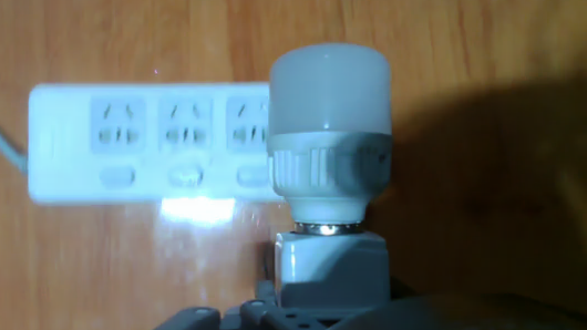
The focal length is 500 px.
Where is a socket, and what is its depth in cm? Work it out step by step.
Location: (246, 109)
Edge pixels: (246, 98), (246, 152)
Size in the image = 152 - 98 = 54 px
Physical size ≈ 3.3 cm
Depth = focal length · physical size / size in the image = 500 · 3.3 / 54 = 30.6 cm
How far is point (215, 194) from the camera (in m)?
0.309
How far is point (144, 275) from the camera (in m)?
0.338
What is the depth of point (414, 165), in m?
0.332
